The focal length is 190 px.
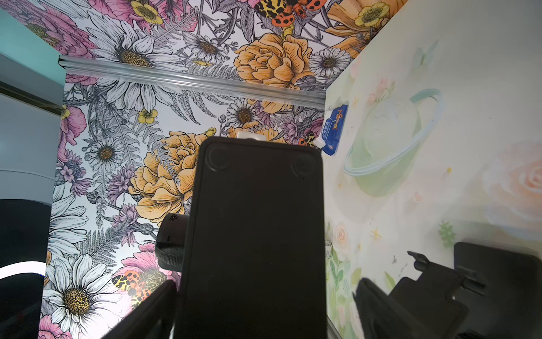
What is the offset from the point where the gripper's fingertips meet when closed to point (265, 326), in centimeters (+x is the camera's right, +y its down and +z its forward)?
(-0.1, 0.3, -2.3)

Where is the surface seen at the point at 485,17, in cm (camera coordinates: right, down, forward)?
(27.5, -18.7, 23.8)

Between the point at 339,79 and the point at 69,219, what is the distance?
3.341 ft

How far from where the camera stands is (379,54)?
42.6 cm

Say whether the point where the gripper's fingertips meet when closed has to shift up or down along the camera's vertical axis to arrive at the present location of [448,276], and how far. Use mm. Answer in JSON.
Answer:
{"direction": "down", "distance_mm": 44}

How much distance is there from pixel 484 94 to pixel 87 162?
3.306 feet

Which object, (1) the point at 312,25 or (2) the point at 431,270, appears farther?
(1) the point at 312,25

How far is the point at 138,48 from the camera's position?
0.582m

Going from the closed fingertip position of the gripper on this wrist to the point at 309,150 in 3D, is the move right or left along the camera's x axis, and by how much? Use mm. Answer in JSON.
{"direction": "right", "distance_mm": 18}

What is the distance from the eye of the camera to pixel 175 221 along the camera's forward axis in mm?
244

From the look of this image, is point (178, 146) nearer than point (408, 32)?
No

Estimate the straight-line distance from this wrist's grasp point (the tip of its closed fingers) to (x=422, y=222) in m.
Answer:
0.317

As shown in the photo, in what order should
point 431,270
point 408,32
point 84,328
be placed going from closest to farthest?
point 431,270 < point 408,32 < point 84,328

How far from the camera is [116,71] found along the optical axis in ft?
2.215

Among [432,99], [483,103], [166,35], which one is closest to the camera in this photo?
[483,103]

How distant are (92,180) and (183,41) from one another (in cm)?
55.0

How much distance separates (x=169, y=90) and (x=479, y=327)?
0.907m

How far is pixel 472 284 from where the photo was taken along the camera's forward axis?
176 millimetres

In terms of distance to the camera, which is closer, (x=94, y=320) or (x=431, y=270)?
(x=431, y=270)

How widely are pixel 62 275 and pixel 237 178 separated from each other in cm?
96.0

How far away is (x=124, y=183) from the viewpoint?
2.254 ft

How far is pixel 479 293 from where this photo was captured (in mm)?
172

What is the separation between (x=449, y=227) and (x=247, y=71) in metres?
0.639

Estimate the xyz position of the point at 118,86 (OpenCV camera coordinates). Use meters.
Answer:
(-0.541, -0.311, 0.693)

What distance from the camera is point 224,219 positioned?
7.7 cm

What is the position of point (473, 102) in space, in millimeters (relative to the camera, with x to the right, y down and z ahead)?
(266, -89, 243)

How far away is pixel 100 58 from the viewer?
25.73 inches
